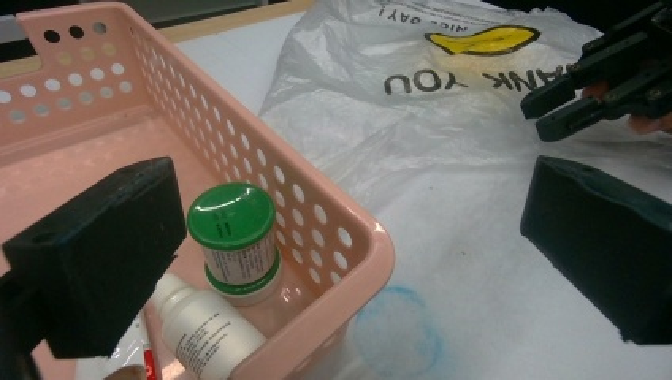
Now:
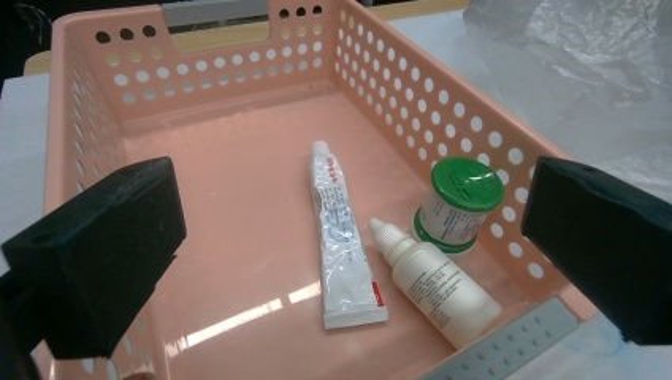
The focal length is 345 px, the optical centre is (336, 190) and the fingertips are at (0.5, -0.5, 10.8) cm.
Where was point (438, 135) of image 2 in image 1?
[228, 157]
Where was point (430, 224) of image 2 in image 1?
[211, 266]
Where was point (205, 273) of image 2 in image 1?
out of view
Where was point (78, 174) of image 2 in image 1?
out of view
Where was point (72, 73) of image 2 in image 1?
out of view
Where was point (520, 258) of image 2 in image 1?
[323, 267]
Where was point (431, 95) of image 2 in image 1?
[210, 114]
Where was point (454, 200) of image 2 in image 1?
[207, 242]
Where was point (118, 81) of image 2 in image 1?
out of view
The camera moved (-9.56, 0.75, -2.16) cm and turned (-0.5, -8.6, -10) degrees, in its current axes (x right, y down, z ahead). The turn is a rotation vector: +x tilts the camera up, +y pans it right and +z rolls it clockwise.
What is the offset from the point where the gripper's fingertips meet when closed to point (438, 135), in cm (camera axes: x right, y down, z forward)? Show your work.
Match in image 1: (228, 157)
Lens distortion: small
Corrected for the turn = (228, 157) rotated by (0.5, 8.6, 10) degrees = (290, 142)
Shift in x = 290 - 438 = -148 px
Pixels from centre = 290 - 336 = -46 px
Depth = (focal length · move right - pixels from centre · move ahead) / shift = (345 · (-9.56) - (-46) · (-2.16)) / (-148) = (-3298.2 - 99.36) / (-148) = -3397.56 / (-148) = 23.0 cm
Right of the camera = (x - centre x) · depth / focal length = (438 - 336) · 23.0 / 345 = 6.8 cm
Down from the camera = (y - centre y) · depth / focal length = (135 - 190) · 23.0 / 345 = -3.7 cm
Offset = (right, down, depth) - fingertips = (6.8, -3.7, 23.0) - (0.5, -0.5, 10.8) = (6.3, -3.2, 12.2) cm
Between the fingers? no
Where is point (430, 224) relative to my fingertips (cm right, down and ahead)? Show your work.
Match in image 1: (211, 266)
Lens distortion: small
Corrected for the turn = (211, 266) rotated by (0.5, 8.6, 10) degrees = (257, 242)
Shift in x = 257 - 430 = -173 px
Pixels from centre = 257 - 336 = -79 px
Depth = (focal length · move right - pixels from centre · move ahead) / shift = (345 · (-9.56) - (-79) · (-2.16)) / (-173) = (-3298.2 - 170.64) / (-173) = -3468.84 / (-173) = 20.1 cm
Right of the camera = (x - centre x) · depth / focal length = (430 - 336) · 20.1 / 345 = 5.5 cm
Down from the camera = (y - centre y) · depth / focal length = (224 - 190) · 20.1 / 345 = 2.0 cm
Offset = (right, down, depth) - fingertips = (5.5, 2.0, 20.1) - (0.5, -0.5, 10.8) = (5.0, 2.5, 9.3) cm
Between the fingers? no
